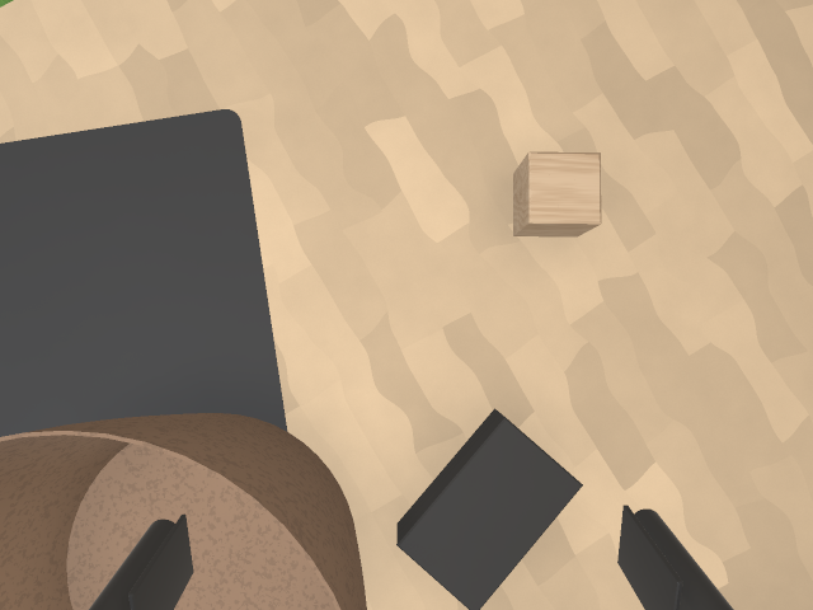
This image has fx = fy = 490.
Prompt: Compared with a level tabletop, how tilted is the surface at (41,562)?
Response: 81 deg

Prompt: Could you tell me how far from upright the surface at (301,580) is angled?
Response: 90 deg

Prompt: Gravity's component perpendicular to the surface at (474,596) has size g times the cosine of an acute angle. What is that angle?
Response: 0 deg

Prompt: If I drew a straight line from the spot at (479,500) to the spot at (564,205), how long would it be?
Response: 6.7 in

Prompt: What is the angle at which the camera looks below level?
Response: 87 deg

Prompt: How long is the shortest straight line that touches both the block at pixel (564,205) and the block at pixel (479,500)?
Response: 4.3 in

